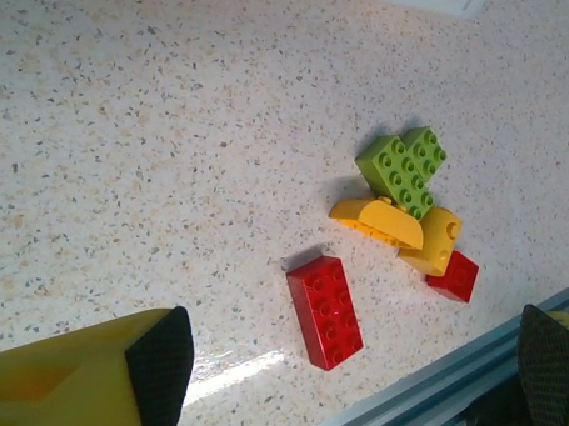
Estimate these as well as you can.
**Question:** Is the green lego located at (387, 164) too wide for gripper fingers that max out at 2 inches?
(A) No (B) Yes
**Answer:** (A)

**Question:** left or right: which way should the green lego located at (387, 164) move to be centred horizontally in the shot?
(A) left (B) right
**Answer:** (A)

